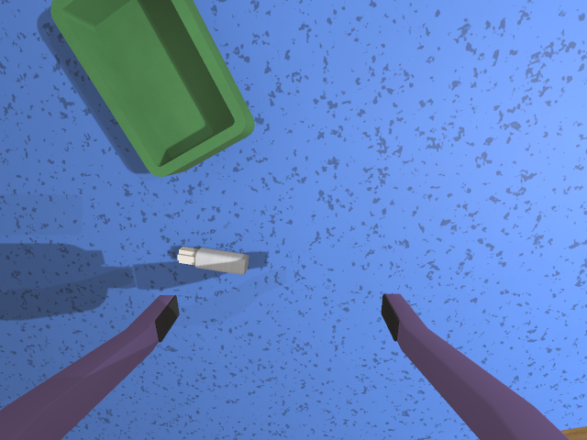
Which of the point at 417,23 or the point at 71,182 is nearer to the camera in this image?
the point at 417,23

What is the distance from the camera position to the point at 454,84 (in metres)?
0.18

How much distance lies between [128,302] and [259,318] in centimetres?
12.0

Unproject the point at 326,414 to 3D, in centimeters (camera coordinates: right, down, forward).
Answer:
(3.2, 19.3, 26.5)

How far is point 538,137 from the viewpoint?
0.18 metres

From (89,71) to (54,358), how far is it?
28.0cm

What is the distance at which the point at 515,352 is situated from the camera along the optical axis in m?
0.23

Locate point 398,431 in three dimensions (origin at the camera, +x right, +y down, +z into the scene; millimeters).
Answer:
(103, 208, 264)

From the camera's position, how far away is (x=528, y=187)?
19.1 cm

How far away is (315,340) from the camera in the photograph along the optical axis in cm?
24.1

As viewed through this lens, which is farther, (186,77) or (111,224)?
(111,224)

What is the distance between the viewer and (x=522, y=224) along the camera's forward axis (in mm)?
198

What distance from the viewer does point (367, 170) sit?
0.20 m

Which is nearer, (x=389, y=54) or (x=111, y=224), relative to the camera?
(x=389, y=54)

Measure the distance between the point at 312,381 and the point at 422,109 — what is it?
0.25 m

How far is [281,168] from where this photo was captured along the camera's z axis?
0.656 ft

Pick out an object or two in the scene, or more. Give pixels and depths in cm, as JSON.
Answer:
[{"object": "tray", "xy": [158, 77], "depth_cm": 18.6}, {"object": "plug", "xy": [214, 259], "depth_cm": 21.0}]

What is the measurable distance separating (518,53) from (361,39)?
0.10 metres
